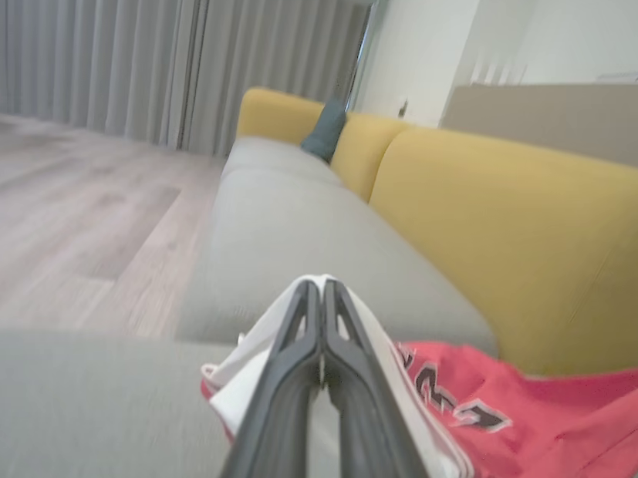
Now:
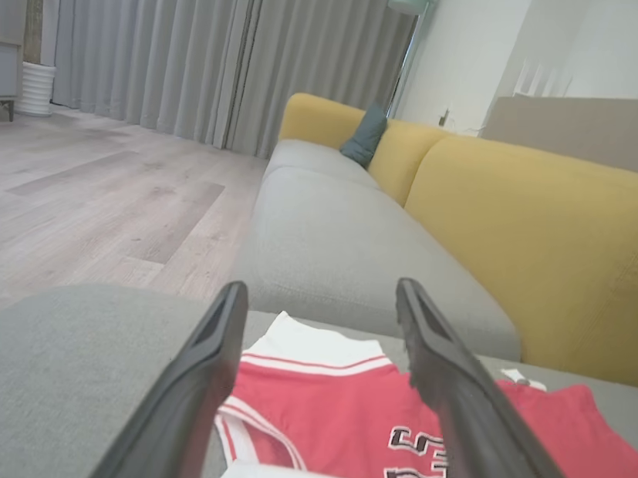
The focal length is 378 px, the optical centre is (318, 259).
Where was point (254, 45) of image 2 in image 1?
[204, 40]
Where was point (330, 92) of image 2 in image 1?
[287, 86]
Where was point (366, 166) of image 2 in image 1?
[328, 161]
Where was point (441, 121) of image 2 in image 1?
[401, 113]
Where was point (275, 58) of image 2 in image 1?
[228, 53]
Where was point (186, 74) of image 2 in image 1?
[133, 72]
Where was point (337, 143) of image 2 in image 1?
[297, 138]
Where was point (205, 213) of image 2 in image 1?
[161, 220]
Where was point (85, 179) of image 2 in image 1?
[25, 190]
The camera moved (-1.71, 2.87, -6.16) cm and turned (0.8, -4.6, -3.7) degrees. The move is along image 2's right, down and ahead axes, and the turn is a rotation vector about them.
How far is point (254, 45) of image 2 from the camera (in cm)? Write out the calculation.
Same point in image 1: (204, 40)
Lens distortion: small
Corrected for the turn = (204, 40) rotated by (-0.8, 4.6, 3.7) degrees = (251, 45)
Parallax in x = 251 - 254 = -3 px, too small to triangulate
Depth: about 334.8 cm
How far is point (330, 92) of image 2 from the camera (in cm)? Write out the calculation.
Same point in image 1: (287, 86)
Lens distortion: small
Corrected for the turn = (287, 86) rotated by (-0.8, 4.6, 3.7) degrees = (328, 92)
Parallax in x = 328 - 330 = -2 px, too small to triangulate
Depth: about 353.4 cm
